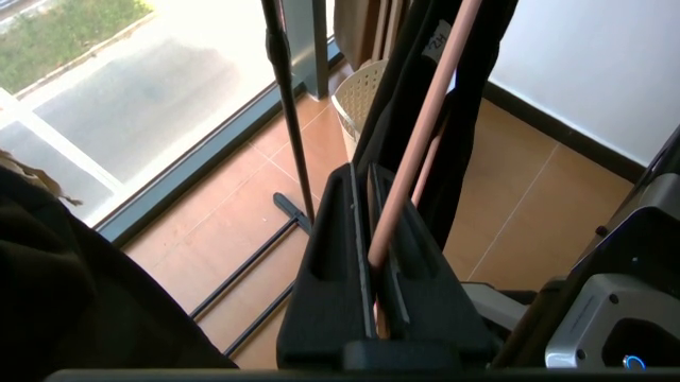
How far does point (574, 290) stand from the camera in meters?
0.328

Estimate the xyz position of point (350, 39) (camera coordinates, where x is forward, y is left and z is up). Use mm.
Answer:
(1360, -54, 598)

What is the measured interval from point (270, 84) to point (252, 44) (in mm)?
213

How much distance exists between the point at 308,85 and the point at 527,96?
867 mm

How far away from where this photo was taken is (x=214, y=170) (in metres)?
1.309

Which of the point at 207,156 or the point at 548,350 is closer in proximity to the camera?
the point at 548,350

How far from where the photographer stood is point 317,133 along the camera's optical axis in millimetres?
1388

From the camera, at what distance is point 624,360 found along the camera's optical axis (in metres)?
0.284

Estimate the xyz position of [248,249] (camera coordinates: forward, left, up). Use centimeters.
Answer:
(115.8, 29.9, -20.3)

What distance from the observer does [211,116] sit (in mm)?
1346

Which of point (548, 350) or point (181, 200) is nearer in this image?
point (548, 350)

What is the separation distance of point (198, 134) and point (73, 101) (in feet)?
1.346

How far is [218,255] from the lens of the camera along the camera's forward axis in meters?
1.152

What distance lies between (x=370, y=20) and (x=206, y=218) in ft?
3.039

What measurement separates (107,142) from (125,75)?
244 mm

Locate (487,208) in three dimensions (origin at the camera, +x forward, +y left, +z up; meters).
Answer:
(1.228, -0.541, -0.067)

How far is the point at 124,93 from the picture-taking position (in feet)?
3.460

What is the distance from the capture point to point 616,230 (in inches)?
13.80

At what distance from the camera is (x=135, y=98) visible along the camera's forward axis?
1089mm

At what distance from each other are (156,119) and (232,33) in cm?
39.7

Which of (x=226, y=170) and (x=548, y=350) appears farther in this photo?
(x=226, y=170)
